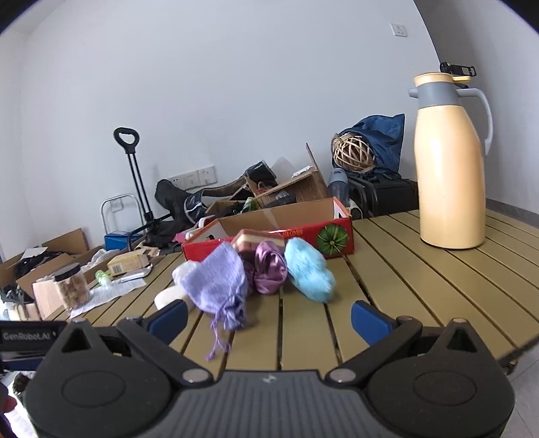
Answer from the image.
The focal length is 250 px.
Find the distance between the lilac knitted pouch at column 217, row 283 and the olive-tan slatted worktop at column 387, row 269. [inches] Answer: 10.4
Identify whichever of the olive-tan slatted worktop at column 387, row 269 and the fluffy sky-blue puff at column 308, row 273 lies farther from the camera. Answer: olive-tan slatted worktop
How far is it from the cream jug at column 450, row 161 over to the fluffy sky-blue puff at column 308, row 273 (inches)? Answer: 12.0
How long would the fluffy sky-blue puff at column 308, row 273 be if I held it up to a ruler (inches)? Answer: 3.8
